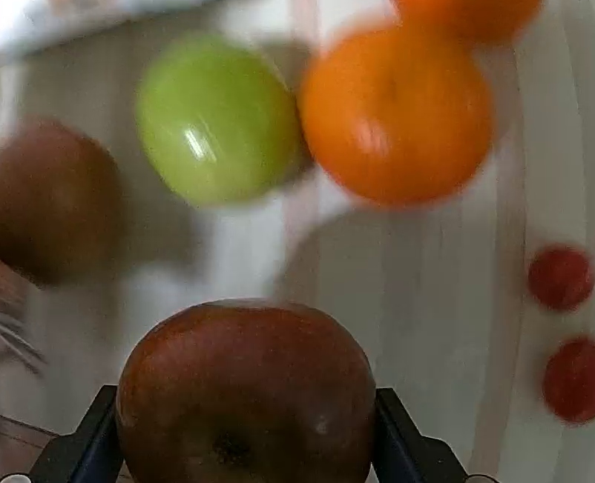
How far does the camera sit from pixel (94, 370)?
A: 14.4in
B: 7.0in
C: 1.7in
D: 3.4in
B
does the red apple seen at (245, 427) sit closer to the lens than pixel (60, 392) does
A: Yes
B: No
A
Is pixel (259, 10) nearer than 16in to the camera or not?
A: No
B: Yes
B
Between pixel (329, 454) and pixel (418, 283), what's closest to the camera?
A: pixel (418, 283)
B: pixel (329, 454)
B
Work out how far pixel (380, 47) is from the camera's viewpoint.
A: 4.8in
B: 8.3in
A
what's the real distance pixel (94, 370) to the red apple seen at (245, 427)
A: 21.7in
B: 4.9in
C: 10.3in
B
